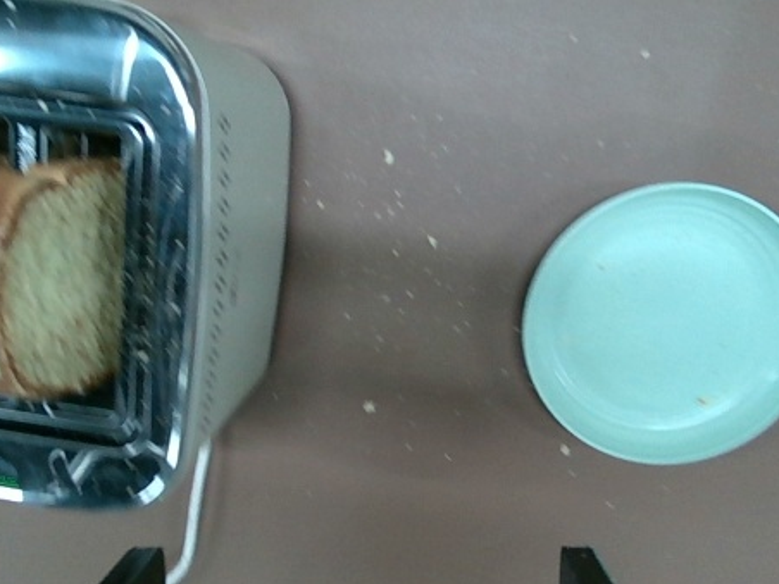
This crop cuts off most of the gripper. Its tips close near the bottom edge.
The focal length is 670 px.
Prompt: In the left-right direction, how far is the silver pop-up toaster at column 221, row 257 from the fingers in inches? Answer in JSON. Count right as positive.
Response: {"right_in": -3.3}

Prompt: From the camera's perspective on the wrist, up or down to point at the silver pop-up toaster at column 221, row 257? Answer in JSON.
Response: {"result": "up"}

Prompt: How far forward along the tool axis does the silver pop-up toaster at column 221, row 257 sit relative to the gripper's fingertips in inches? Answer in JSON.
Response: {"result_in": 7.0}

